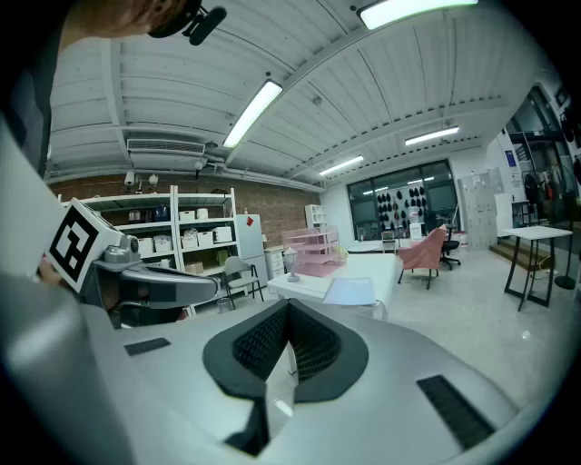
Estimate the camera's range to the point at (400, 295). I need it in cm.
About 149.9 cm.
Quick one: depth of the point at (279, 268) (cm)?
It's roughly 299.7 cm from the lens.
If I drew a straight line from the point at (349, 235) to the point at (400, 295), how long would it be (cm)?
approx 342.9 cm
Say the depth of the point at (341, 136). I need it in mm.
2477 mm, roughly.
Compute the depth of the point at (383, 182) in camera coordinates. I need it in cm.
The depth is 394.6 cm.
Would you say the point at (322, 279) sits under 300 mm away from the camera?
No
